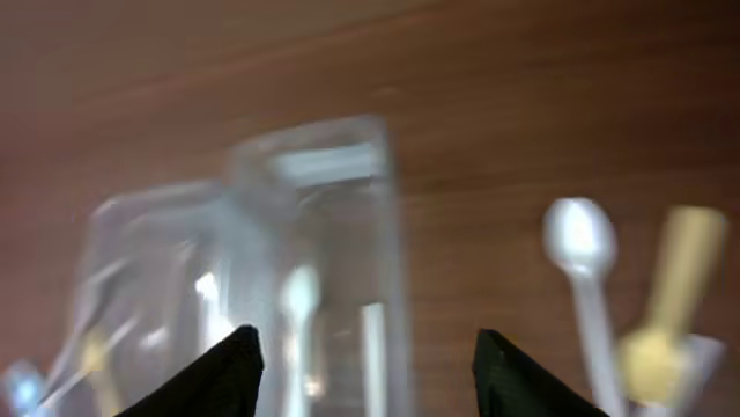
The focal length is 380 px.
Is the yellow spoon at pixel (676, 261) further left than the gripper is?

no

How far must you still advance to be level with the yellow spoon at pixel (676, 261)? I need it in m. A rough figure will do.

0.18

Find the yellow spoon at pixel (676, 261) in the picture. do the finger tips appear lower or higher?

lower

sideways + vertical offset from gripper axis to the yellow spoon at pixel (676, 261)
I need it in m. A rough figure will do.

right 0.24, down 0.09

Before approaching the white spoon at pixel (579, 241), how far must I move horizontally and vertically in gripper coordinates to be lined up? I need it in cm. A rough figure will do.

right 18, down 8

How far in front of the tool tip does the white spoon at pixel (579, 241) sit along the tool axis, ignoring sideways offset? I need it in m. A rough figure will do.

0.20

